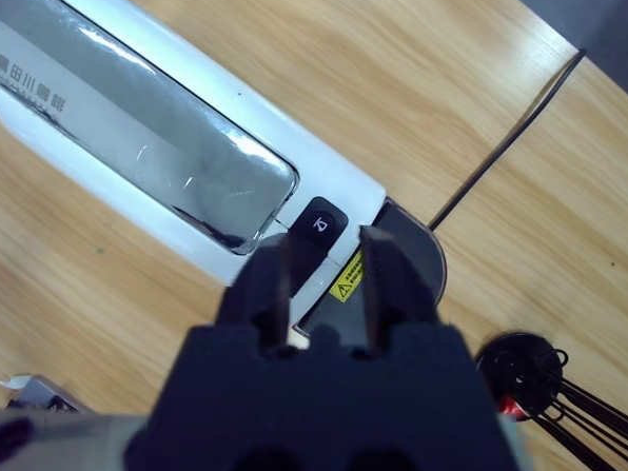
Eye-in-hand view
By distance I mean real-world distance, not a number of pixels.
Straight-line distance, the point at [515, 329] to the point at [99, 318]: 19.5 in.
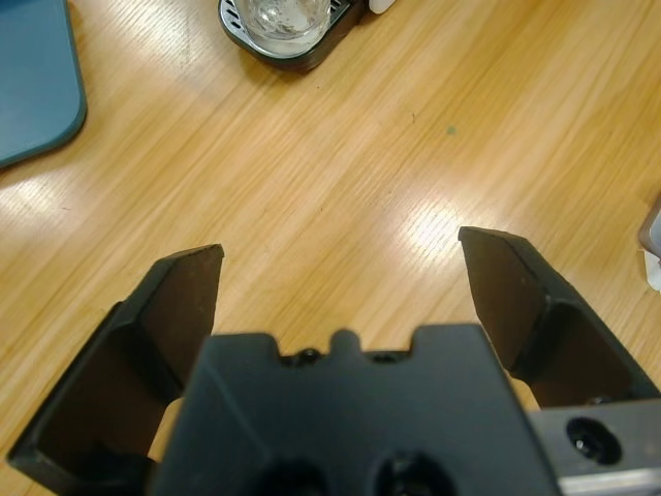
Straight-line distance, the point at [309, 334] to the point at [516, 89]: 10.2 in.
